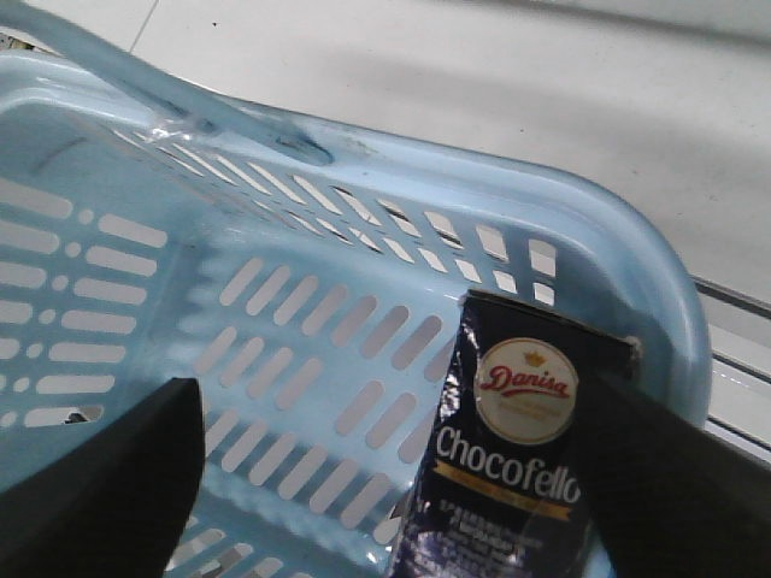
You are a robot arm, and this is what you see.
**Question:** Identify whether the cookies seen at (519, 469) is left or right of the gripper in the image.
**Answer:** The cookies seen at (519, 469)? right.

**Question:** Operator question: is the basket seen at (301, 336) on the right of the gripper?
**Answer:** nope

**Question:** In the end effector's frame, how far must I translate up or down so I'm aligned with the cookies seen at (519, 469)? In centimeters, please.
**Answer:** Move the gripper 3.6 centimeters down.

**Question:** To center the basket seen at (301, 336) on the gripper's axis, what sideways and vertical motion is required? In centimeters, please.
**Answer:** Go 4.7 centimeters left and 9.3 centimeters down.

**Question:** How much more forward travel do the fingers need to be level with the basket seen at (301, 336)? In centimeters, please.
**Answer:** I'd say 21.5 centimeters.

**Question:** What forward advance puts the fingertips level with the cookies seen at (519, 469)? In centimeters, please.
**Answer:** About 2.7 centimeters.

